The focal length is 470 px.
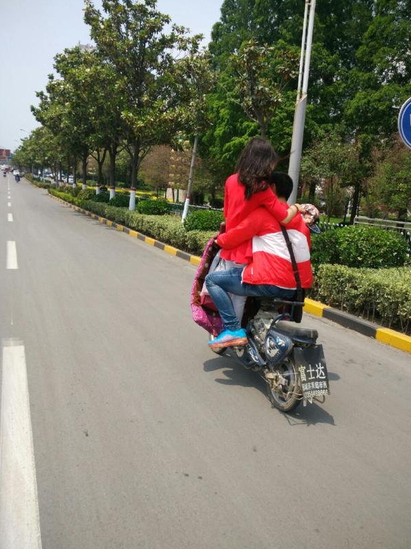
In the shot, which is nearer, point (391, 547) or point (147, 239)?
point (391, 547)

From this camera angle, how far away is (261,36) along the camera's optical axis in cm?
2676

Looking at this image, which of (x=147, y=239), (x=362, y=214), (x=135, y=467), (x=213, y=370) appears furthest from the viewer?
(x=362, y=214)

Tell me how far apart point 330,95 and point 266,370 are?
24631 mm

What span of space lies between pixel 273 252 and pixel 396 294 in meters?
2.57

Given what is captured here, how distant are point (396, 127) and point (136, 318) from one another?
21.8m

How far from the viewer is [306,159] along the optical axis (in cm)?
2403

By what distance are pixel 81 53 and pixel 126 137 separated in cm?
508

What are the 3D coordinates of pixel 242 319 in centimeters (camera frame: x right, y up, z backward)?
(32, -38, -395)

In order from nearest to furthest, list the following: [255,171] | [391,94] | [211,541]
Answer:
[211,541], [255,171], [391,94]

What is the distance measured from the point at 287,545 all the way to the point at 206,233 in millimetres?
8868

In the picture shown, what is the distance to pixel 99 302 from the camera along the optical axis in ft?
20.2

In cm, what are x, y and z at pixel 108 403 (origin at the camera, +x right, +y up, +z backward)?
(-69, -93, -335)

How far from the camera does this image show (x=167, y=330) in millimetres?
5224

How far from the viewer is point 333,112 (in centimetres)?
2659

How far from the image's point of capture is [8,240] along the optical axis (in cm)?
1123

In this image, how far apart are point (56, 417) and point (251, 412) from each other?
134 cm

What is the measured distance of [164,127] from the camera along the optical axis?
16556 mm

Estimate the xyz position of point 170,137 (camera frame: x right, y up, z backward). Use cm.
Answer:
(-134, 530, -1809)

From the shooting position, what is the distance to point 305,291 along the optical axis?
3.69m

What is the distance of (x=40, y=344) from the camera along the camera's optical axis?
4.50m

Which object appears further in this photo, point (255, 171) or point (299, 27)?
point (299, 27)
